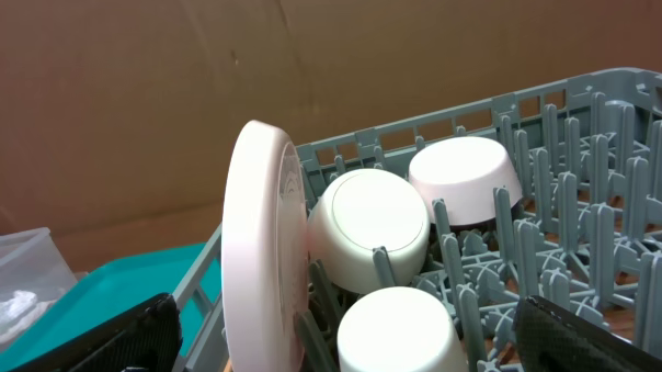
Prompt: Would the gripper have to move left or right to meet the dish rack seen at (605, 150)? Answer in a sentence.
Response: Relative to the end effector, the dish rack seen at (605, 150) falls on the right.

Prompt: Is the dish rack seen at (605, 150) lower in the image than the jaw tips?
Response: No.

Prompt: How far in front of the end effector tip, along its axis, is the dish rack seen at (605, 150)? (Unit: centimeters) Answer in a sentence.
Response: Depth-wise, along the approach, the dish rack seen at (605, 150) lies in front of the fingers by 25.1 cm.

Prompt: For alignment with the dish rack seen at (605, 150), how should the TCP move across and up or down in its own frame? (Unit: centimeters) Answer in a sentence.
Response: It's 24.6 cm to the right and 4.2 cm down in the gripper's frame.

